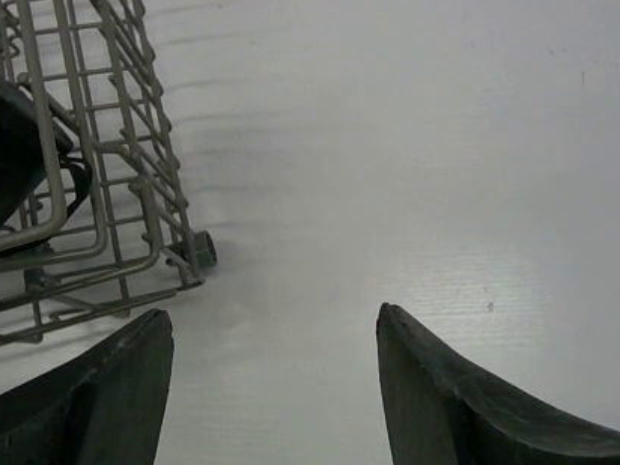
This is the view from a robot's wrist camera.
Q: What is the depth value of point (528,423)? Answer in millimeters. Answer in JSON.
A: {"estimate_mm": 77}
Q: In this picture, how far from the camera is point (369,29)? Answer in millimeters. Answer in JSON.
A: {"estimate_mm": 474}
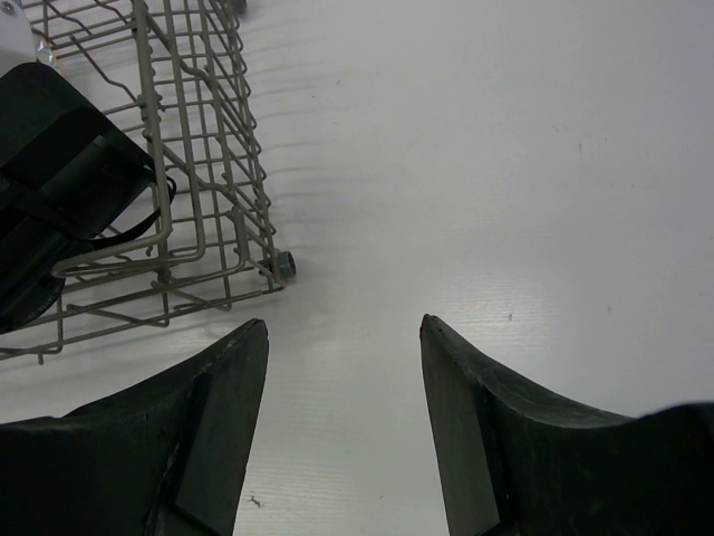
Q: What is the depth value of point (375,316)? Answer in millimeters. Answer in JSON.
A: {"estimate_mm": 428}
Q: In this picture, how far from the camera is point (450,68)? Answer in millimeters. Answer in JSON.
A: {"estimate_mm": 475}
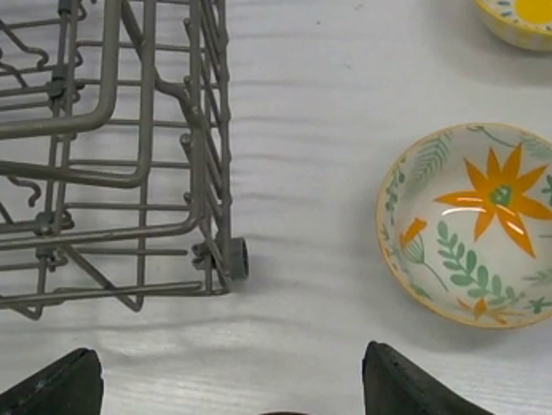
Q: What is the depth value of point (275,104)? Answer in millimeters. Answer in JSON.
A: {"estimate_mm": 452}
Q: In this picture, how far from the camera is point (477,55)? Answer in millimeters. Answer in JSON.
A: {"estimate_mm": 454}
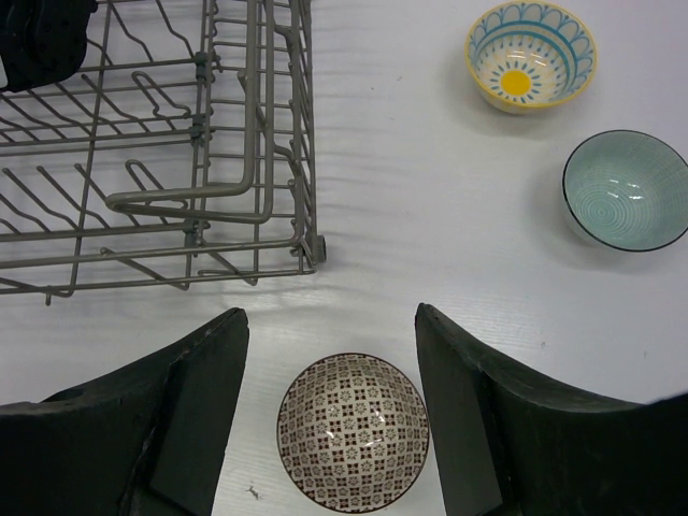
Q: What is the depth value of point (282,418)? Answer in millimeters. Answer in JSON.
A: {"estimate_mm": 326}
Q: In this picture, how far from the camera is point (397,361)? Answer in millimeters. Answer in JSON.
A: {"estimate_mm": 392}
